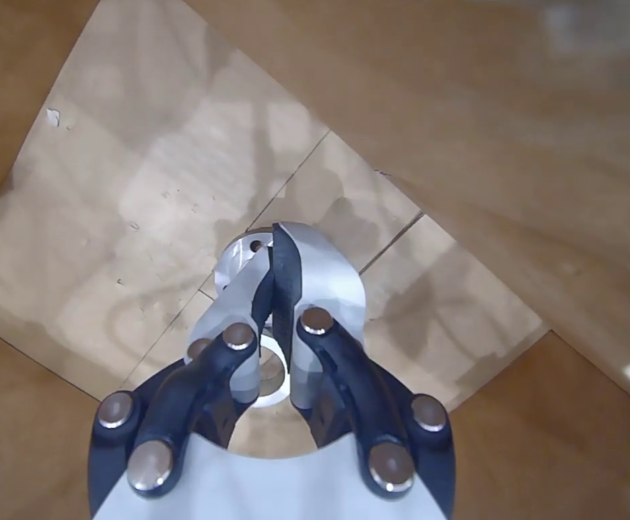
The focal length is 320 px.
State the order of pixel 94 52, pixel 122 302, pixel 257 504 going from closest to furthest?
pixel 257 504 → pixel 94 52 → pixel 122 302

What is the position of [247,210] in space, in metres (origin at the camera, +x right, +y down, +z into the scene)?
(-0.037, -0.023, 0.169)

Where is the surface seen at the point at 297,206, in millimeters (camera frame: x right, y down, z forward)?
(-10, -24, 169)

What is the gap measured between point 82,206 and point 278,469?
0.169 m

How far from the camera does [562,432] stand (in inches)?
6.39

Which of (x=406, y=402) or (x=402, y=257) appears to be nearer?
(x=406, y=402)

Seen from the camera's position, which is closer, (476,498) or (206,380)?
(206,380)

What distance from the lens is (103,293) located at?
0.183 metres

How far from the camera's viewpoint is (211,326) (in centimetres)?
9.4

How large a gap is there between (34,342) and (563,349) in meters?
0.309

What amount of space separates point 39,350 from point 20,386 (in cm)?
2.3

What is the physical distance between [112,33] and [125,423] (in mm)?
166

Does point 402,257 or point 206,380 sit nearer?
point 206,380

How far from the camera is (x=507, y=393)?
0.197 metres

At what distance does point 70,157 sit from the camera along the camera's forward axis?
6.09 inches

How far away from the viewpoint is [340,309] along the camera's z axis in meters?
0.098

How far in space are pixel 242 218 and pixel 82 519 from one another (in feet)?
0.596

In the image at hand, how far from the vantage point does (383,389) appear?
0.249 ft

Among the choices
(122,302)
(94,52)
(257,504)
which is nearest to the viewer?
(257,504)

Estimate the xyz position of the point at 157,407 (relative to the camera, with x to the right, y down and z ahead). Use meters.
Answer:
(-0.034, 0.032, 0.069)

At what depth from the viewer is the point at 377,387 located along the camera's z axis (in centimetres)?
7.6

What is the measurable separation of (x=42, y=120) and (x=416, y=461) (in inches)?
8.22

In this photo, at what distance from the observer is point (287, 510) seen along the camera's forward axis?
61mm
